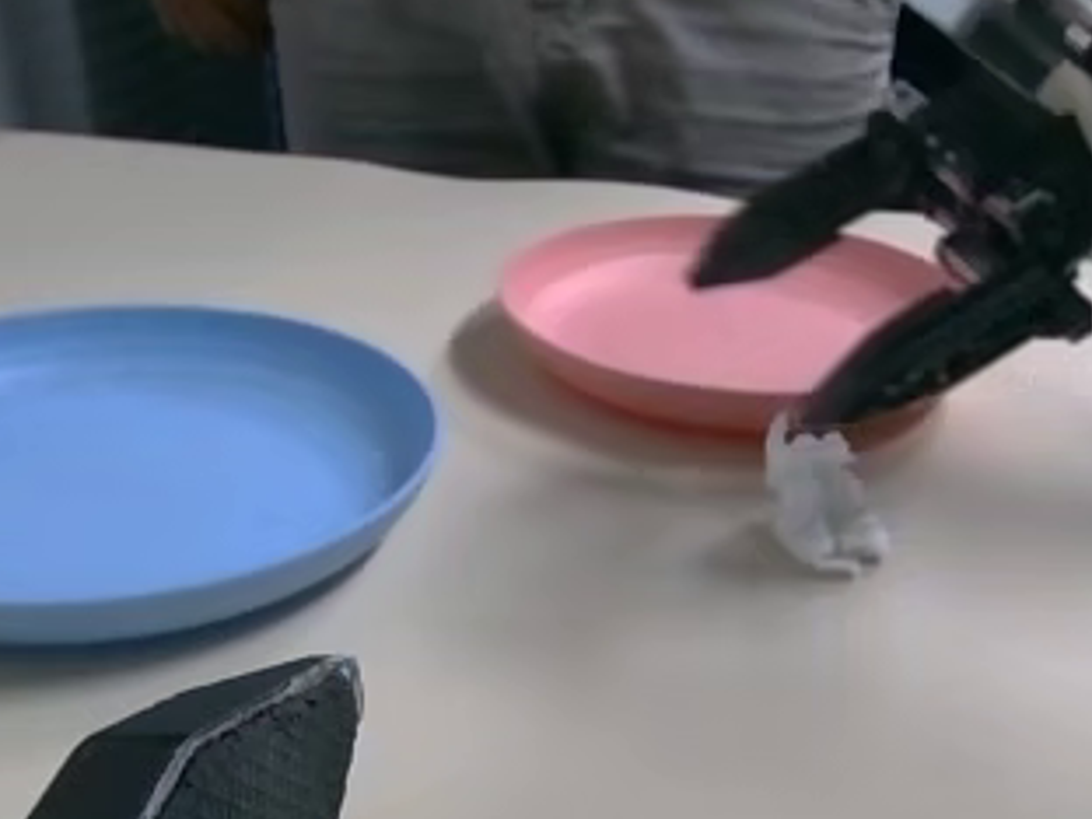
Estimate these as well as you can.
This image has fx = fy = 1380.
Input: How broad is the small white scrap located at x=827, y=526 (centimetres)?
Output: About 2.9 centimetres.
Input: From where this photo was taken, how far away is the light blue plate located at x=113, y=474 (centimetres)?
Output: Approximately 41.9 centimetres.
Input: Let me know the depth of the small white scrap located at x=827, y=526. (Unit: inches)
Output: Somewhere near 16.4 inches.
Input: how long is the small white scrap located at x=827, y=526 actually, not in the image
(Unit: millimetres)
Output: It comes to about 52 millimetres.
